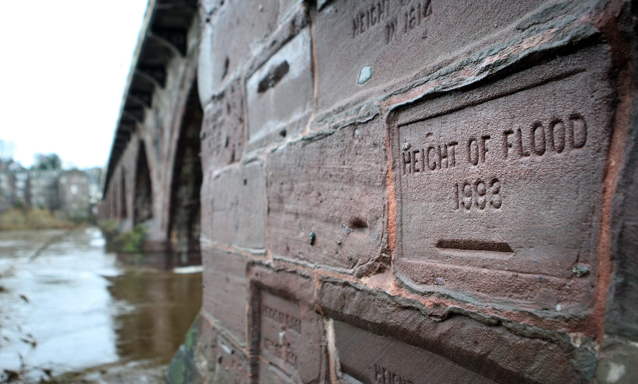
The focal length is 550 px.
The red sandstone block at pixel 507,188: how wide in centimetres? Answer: 50.7 centimetres
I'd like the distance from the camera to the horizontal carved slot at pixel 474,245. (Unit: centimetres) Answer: 104.8 centimetres
